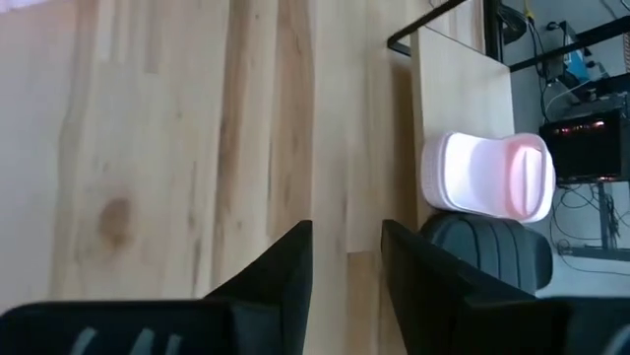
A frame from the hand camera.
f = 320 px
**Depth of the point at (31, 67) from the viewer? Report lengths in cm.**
19.3

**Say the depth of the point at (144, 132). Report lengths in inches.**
8.8

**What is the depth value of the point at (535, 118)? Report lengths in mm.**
2609

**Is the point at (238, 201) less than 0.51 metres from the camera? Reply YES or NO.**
YES

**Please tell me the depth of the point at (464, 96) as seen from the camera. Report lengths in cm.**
37.4

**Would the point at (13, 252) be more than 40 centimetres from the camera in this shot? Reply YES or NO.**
NO

